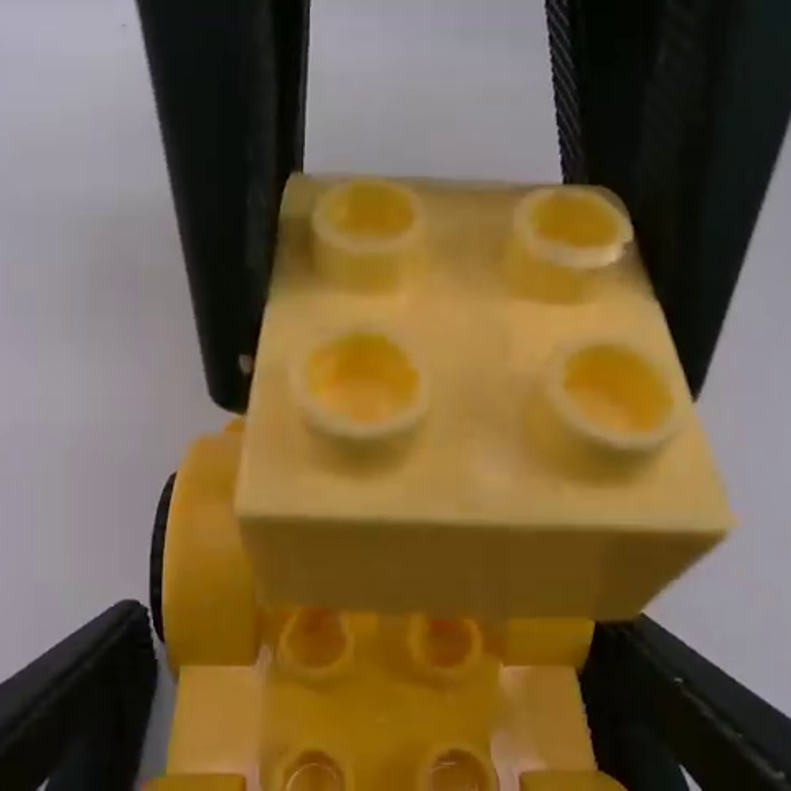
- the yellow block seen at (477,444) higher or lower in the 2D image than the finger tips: higher
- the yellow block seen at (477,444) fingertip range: 59 mm
